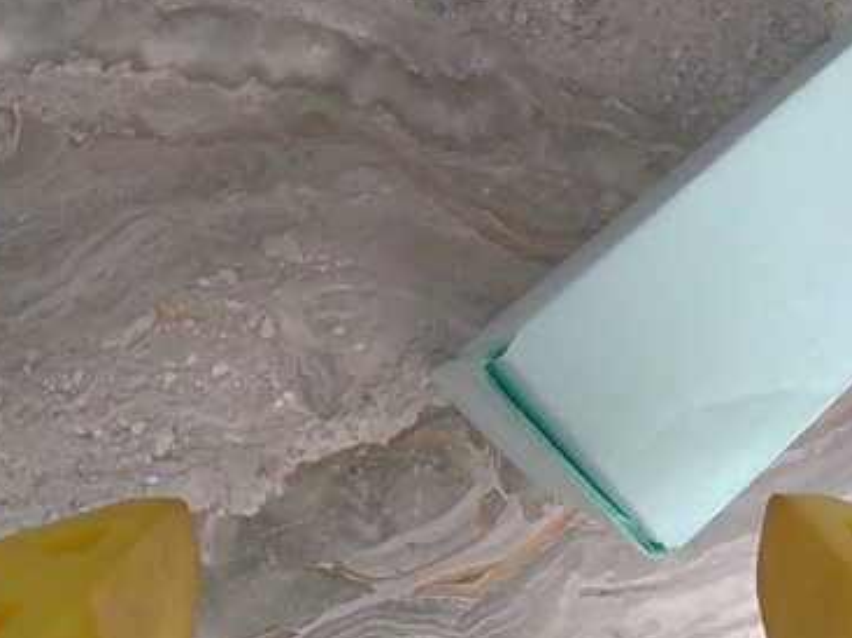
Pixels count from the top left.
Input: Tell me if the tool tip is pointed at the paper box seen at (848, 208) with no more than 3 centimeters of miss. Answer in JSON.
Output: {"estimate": false}
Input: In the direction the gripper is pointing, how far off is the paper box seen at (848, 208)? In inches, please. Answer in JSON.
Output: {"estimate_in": 2.6}
